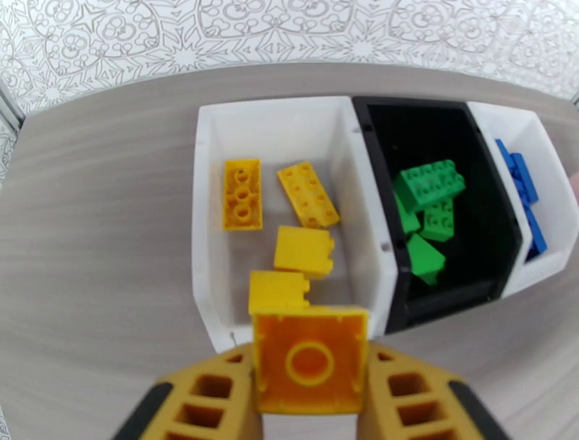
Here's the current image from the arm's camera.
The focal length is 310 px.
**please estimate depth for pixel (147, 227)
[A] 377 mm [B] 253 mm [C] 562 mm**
[B]

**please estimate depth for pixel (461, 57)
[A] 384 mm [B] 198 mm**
[A]

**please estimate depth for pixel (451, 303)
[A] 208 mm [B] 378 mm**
[A]

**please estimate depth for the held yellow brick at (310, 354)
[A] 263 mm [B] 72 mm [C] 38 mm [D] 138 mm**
[B]

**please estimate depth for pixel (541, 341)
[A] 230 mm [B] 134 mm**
[A]

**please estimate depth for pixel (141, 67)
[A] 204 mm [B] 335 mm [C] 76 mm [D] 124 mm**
[B]

